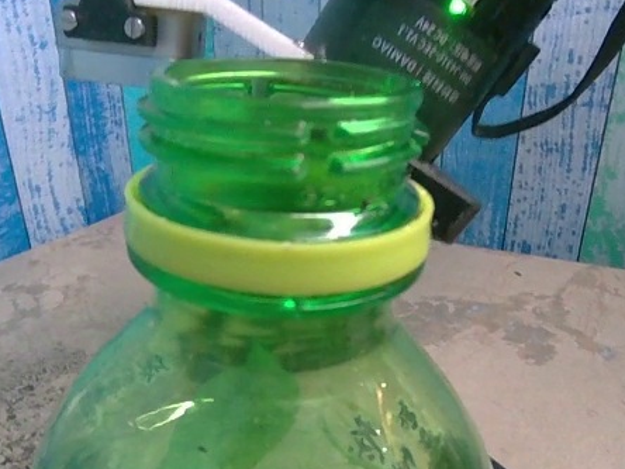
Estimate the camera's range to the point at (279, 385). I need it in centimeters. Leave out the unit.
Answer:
6.3
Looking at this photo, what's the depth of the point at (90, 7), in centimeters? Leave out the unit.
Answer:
15.2
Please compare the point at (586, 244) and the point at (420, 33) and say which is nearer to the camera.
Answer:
point at (420, 33)
